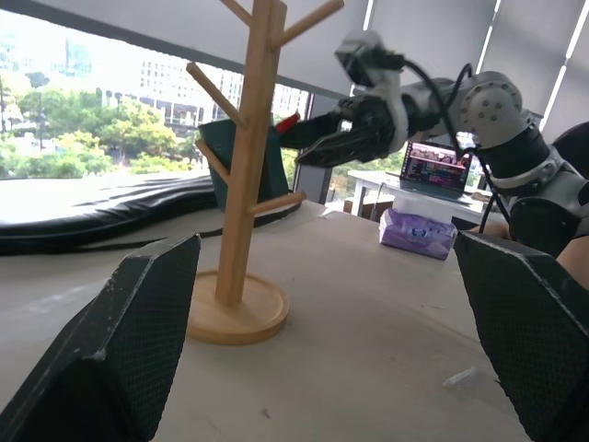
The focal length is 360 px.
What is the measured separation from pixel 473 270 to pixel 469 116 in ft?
1.136

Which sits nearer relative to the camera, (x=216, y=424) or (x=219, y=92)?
(x=216, y=424)

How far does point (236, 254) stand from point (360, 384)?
5.93 inches

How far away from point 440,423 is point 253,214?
217mm

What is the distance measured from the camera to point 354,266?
541 millimetres

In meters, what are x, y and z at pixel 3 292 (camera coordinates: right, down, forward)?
(-0.264, 0.064, 0.324)

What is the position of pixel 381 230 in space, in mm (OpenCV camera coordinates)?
(162, 16, 681)

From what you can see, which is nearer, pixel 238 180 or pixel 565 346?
pixel 565 346

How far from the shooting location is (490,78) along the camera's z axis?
1.209 feet

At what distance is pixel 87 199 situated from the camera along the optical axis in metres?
0.531

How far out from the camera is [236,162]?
0.301 m

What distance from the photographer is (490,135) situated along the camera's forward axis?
1.252ft

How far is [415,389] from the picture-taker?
0.971ft

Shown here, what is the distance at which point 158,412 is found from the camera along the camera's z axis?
0.074m

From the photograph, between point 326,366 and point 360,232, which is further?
point 360,232

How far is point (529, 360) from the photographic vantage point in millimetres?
68

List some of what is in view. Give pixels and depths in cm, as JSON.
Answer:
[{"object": "purple tissue pack", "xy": [420, 230], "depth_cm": 63.9}]
